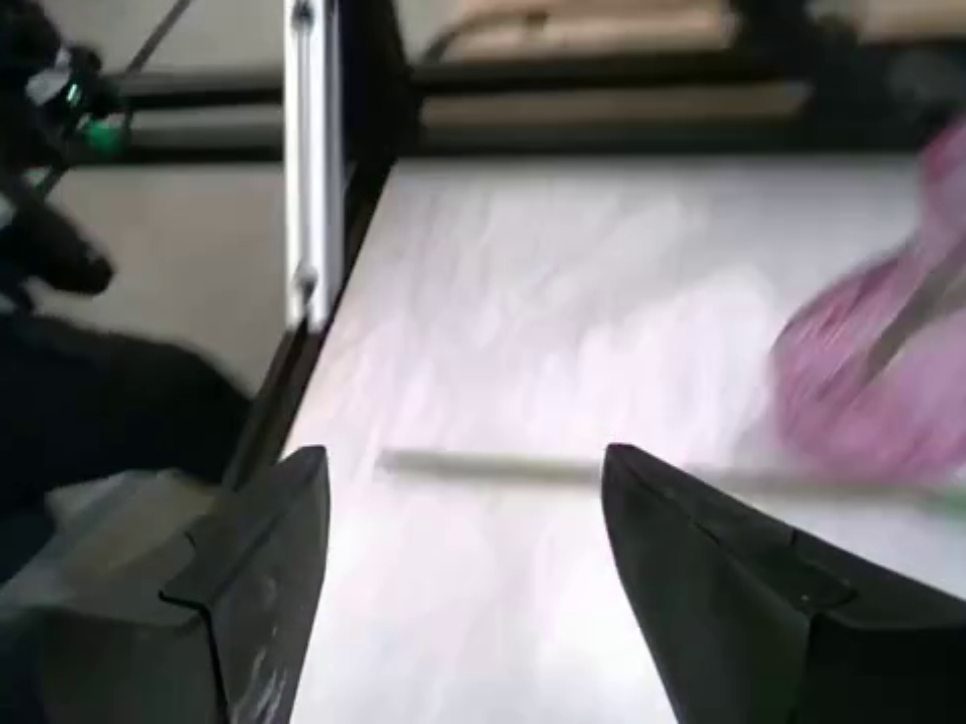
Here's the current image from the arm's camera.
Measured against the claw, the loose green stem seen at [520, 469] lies right.
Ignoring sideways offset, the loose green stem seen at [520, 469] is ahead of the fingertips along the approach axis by 107 mm.
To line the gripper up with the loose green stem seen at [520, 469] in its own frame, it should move 29 mm right and 59 mm down.
